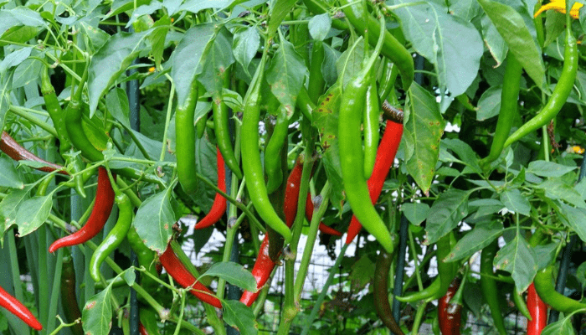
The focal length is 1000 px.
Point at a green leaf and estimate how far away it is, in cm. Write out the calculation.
Location: (330, 141)
Edges: (330, 87), (336, 208)
Span in pixels = √((336 - 330)² + (208 - 87)²) = 121 px
Actual span ≈ 8.6 cm
Distance = focal length × actual span / span in pixels = 1000 × 8.6 / 121 = 71.1 cm
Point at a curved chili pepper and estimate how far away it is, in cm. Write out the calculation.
Location: (255, 157)
Edges: (264, 54), (285, 242)
Span in pixels = √((285 - 264)² + (242 - 54)²) = 189 px
Actual span ≈ 13.5 cm
Distance = focal length × actual span / span in pixels = 1000 × 13.5 / 189 = 71.4 cm
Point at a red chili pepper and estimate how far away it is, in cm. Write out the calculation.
Location: (379, 170)
Edges: (348, 244), (398, 123)
Span in pixels = √((398 - 348)² + (244 - 123)²) = 131 px
Actual span ≈ 11.7 cm
Distance = focal length × actual span / span in pixels = 1000 × 11.7 / 131 = 89.3 cm
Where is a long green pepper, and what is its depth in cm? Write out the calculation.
Location: (357, 152)
Edges: (382, 18), (387, 251)
Span in pixels = √((387 - 382)² + (251 - 18)²) = 233 px
Actual span ≈ 15.2 cm
Distance = focal length × actual span / span in pixels = 1000 × 15.2 / 233 = 65.2 cm
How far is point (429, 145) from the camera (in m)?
0.779
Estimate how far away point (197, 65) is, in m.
0.671
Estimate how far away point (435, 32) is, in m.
0.628
